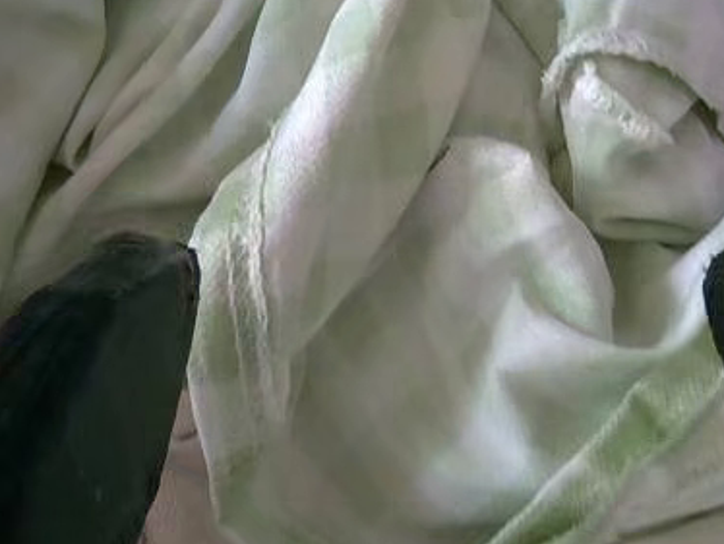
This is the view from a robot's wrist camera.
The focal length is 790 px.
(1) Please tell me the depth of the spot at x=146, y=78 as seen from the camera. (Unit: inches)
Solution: 6.4
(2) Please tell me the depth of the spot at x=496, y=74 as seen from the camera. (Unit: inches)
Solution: 7.0
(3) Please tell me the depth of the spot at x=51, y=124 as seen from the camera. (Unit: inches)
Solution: 6.2
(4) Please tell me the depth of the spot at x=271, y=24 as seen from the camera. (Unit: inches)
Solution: 6.4
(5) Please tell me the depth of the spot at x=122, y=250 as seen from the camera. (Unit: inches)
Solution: 3.6
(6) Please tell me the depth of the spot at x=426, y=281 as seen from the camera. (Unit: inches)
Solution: 5.9
